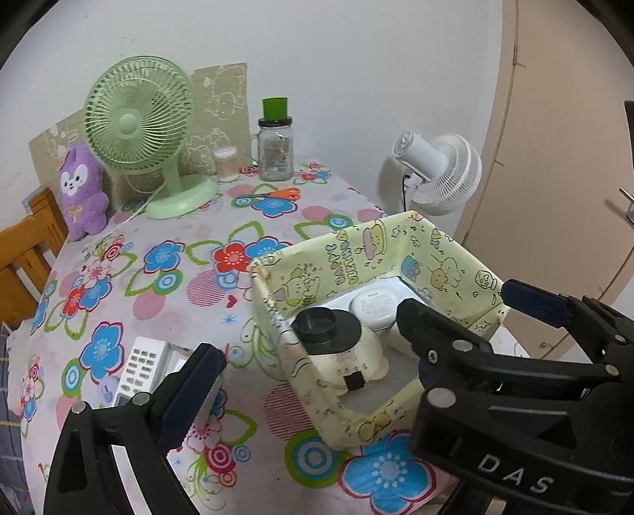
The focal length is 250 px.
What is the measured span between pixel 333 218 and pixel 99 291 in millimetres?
416

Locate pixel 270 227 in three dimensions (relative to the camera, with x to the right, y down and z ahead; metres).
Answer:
(-0.075, -0.050, 0.410)

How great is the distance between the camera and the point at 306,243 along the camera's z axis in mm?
220

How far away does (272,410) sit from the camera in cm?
19.8

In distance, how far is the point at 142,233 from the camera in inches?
15.76

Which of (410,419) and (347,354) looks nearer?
(410,419)

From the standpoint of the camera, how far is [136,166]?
338 mm

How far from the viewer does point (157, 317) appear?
10.45 inches

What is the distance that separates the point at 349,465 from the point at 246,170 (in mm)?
631

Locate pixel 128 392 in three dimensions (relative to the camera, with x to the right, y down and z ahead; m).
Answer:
(-0.188, 0.130, 0.173)

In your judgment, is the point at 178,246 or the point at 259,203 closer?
the point at 178,246

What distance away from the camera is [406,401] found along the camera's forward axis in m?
0.118

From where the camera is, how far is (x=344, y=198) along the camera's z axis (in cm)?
49.1

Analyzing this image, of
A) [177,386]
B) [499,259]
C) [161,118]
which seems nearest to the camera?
[177,386]

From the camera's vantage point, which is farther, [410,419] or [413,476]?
[413,476]

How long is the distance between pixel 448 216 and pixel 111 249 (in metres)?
1.368

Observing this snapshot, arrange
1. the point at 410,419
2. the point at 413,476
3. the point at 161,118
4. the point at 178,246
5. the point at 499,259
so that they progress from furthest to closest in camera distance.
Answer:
1. the point at 499,259
2. the point at 178,246
3. the point at 161,118
4. the point at 413,476
5. the point at 410,419

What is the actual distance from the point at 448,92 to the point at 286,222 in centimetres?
83.6

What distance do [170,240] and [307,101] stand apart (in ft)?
1.608

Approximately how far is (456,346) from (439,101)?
0.984m

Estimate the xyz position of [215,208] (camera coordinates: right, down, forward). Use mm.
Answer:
(-194, -96, 457)

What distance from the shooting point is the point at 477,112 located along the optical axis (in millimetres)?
814

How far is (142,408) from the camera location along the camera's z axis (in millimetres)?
58
